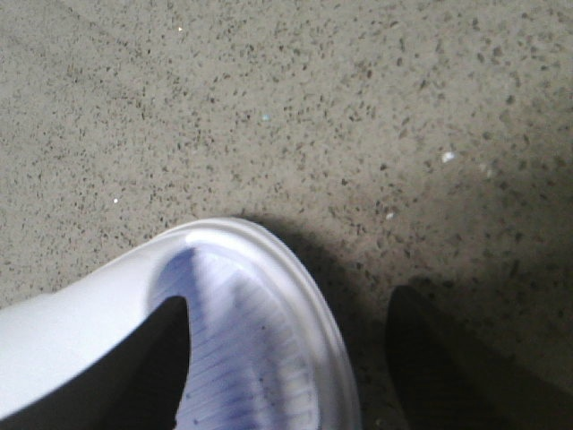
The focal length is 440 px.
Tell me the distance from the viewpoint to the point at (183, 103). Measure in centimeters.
It's 20.0 centimeters away.
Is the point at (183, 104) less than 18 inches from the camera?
yes
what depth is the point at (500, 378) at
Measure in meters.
The point at (500, 378) sits about 0.073 meters away.
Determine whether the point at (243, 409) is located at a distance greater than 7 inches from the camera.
no
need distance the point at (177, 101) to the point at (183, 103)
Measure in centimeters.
That's roughly 0.5 centimeters.
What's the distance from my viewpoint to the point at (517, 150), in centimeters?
I'd say 12.2 centimeters.
